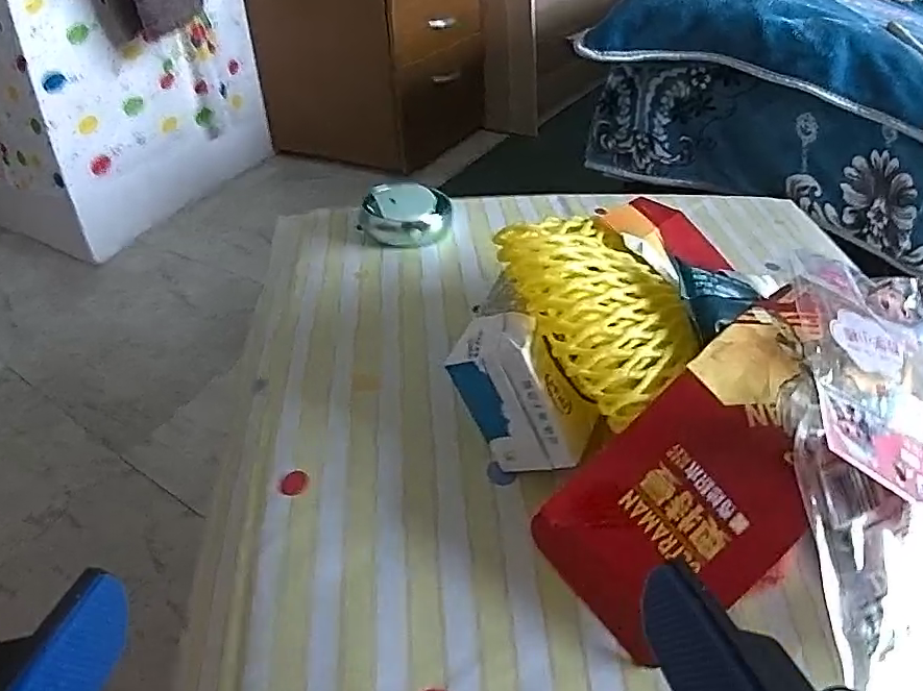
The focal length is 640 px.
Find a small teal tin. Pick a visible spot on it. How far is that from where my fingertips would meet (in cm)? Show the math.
Where the fingertips would meet: pixel (381, 567), depth ≈ 13.1 cm
Small teal tin: pixel (404, 216), depth ≈ 43.5 cm
Forward = object depth − fingertip depth = 43.5 − 13.1 = 30.4 cm
Right of the fingertips ≈ 1.5 cm
Down from the fingertips ≈ -16.2 cm
Straight-line distance = √(forward² + right² + down²) = √(30.4² + 1.5² + (-16.2)²) = 34.5 cm
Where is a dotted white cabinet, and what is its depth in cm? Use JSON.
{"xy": [70, 42], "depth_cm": 105.3}
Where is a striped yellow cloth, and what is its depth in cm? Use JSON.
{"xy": [385, 531], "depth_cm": 27.5}
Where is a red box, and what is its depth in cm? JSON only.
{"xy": [675, 521], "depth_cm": 21.5}
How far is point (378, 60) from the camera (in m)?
1.286
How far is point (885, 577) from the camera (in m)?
0.181
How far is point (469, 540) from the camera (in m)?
0.266
